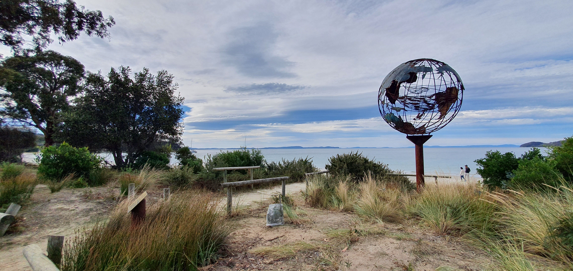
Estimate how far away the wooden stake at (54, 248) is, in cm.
254.9
